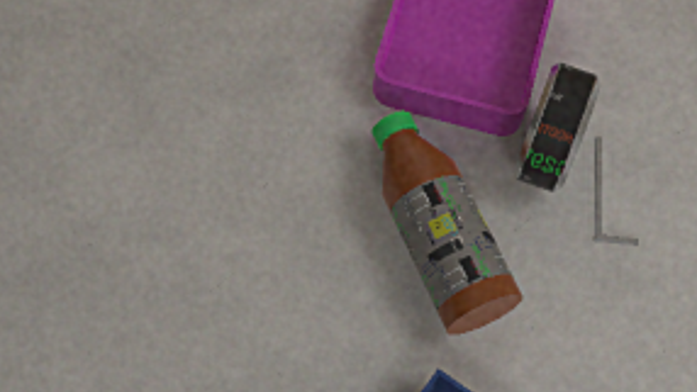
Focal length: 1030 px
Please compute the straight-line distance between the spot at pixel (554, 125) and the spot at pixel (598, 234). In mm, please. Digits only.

97

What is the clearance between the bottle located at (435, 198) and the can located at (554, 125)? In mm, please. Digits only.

35

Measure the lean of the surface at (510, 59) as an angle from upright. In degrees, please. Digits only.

90

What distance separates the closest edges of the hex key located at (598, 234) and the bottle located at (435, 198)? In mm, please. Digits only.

78

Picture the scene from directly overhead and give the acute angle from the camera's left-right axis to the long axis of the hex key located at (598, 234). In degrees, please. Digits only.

85

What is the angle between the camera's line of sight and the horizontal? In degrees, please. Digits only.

64

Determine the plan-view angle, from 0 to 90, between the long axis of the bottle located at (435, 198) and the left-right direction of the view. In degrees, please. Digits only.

67

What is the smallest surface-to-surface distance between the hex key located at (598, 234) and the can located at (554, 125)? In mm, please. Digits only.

16

